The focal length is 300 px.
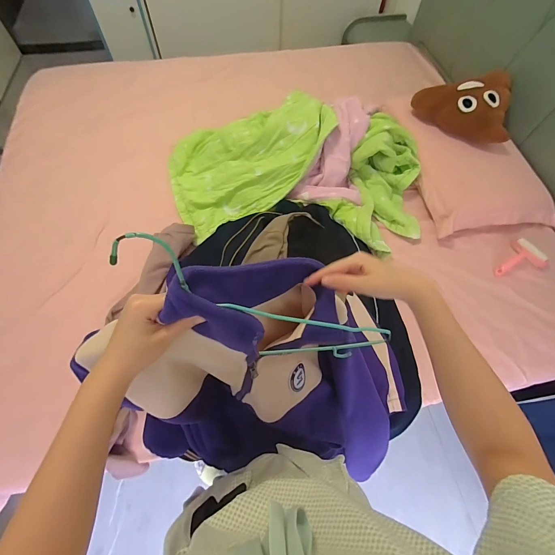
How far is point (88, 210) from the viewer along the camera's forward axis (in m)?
1.06

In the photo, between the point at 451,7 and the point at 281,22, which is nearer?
the point at 451,7

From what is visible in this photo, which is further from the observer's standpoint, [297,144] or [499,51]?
[499,51]

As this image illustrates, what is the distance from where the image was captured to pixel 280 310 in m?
0.47

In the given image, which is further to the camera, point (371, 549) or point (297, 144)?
point (297, 144)

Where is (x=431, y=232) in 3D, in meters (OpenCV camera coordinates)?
(0.545, -0.158, 1.069)

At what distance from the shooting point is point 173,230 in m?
0.94

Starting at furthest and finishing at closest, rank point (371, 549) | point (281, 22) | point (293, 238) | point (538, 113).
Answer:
point (281, 22) → point (538, 113) → point (293, 238) → point (371, 549)

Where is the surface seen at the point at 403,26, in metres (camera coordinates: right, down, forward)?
(0.841, -1.678, 2.022)

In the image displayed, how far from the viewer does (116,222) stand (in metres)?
1.07

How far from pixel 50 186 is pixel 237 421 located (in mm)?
1049

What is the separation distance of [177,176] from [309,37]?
6.366ft

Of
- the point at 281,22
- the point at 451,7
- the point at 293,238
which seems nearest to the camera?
the point at 293,238

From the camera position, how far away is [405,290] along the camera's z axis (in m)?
0.37

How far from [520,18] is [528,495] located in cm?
168.3

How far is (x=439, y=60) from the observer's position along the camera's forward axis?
1544 mm

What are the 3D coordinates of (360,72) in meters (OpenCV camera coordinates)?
(0.424, -1.048, 1.549)

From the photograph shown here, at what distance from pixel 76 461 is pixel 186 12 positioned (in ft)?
9.17

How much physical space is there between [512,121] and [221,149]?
1253mm

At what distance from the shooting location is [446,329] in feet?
1.17

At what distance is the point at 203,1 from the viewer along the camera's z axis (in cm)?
213.7

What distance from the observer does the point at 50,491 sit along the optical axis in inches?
10.61

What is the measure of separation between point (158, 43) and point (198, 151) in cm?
163.0
